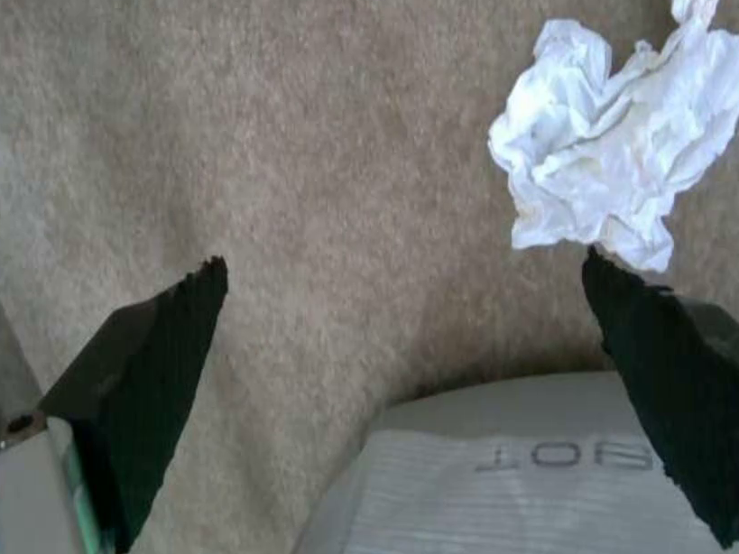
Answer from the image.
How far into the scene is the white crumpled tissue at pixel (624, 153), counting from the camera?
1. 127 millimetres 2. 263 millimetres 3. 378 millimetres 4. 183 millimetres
4

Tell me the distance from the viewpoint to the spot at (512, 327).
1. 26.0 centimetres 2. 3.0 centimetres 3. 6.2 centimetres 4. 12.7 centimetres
1

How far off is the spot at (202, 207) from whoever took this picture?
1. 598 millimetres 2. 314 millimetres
2

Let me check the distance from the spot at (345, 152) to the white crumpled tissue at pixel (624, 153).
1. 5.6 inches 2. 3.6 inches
1

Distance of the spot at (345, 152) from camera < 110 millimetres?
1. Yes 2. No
2

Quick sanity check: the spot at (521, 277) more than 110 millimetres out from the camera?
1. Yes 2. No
1

